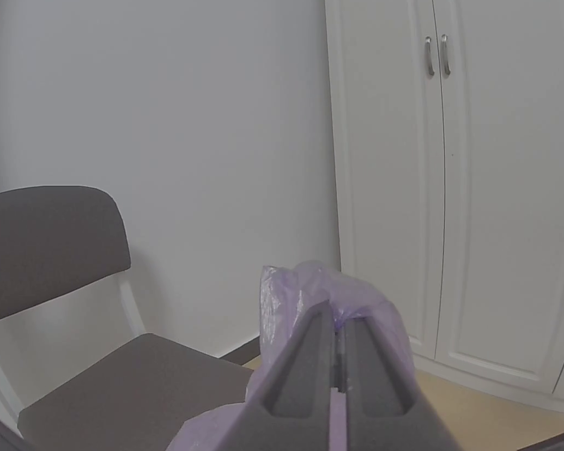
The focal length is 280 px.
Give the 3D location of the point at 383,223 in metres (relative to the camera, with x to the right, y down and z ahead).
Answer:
(0.323, 0.001, 0.877)

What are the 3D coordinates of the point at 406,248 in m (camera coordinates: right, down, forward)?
(0.381, 0.083, 0.836)

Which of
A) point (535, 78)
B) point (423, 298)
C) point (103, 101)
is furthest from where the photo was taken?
point (423, 298)

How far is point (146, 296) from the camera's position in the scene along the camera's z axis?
84.8 cm

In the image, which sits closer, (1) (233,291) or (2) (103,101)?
(2) (103,101)

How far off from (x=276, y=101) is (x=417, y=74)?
1.801ft

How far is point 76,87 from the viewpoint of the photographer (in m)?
0.608

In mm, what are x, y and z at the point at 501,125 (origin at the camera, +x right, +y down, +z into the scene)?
(519, -218, 514)

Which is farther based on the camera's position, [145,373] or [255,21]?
[255,21]

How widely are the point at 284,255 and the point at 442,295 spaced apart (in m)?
0.621

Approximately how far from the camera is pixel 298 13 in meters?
0.973

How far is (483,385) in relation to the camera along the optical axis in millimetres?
752

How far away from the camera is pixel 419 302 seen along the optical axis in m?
0.853

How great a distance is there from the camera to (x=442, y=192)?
0.690 metres

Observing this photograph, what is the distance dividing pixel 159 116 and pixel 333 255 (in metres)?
0.969

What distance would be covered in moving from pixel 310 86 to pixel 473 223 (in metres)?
0.846

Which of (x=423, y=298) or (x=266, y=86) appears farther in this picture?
(x=266, y=86)

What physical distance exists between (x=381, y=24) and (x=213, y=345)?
1.221 meters

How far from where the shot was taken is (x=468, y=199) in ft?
2.090

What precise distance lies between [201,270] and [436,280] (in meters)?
0.741

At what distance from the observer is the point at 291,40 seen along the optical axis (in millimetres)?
986

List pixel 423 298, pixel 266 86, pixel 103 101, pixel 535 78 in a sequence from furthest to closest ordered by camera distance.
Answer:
1. pixel 266 86
2. pixel 423 298
3. pixel 103 101
4. pixel 535 78

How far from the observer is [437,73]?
592mm
